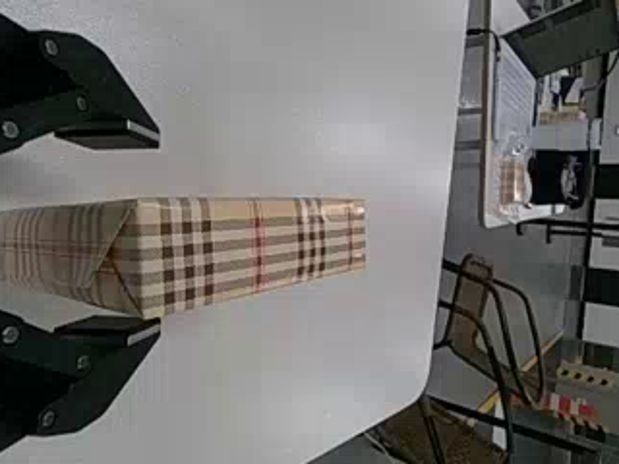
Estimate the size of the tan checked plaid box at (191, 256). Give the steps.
Actual span: about 13.8 cm
Opposite edges: (3, 264), (365, 250)
Apparent span = sqrt((365 - 3)^2 + (264 - 250)^2) = 362 px
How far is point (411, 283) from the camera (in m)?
0.458
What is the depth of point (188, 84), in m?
0.219
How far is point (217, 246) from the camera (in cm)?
12.0
